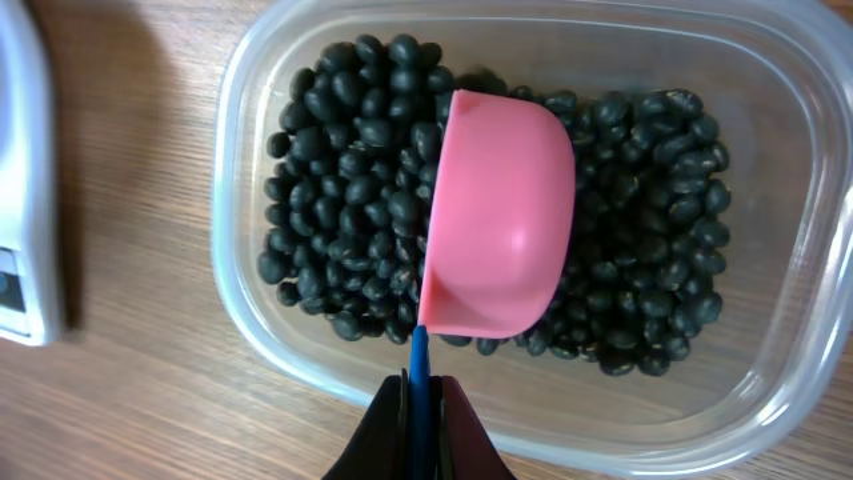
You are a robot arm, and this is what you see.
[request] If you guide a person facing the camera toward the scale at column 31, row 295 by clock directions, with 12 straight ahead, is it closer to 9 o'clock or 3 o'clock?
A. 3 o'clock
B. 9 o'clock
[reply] A
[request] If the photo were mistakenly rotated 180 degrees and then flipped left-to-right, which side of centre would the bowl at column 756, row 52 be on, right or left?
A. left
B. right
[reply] B
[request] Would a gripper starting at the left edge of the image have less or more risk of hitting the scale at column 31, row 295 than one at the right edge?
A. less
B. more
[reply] B
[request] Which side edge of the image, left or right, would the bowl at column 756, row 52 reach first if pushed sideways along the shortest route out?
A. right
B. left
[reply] A
